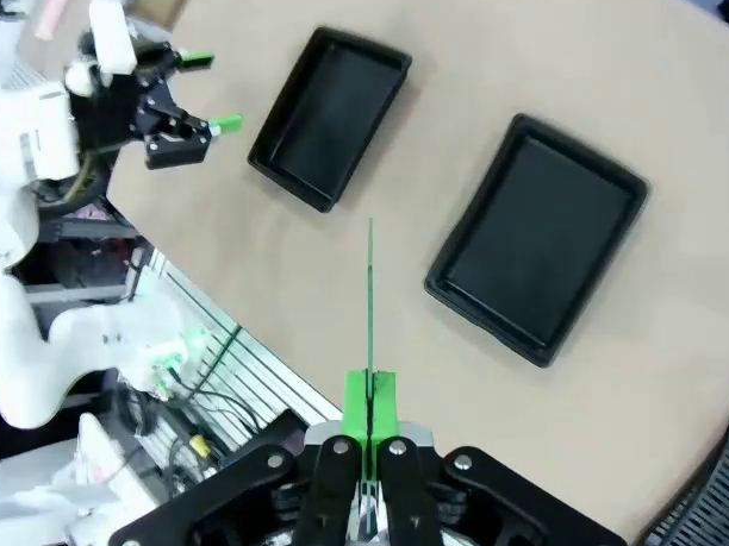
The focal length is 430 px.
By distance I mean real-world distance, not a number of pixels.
point column 435, row 130 distance from point column 634, row 14: 26.1 cm
deeper object, point column 435, row 130 vs point column 150, row 482: Point column 150, row 482
point column 210, row 225 depth estimate: 55.8 cm
range to point column 634, row 14: 32.2 cm
depth at point column 322, row 457: 9.8 cm
